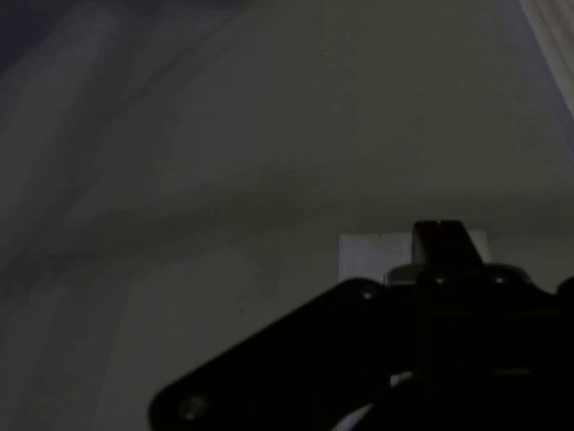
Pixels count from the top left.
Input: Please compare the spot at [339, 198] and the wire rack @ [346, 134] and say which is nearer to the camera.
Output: not in this picture
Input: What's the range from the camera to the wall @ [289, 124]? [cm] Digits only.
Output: 36.2
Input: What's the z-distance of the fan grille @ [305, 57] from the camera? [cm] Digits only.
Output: not in frame
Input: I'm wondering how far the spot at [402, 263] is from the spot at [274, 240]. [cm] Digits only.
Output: 7.4
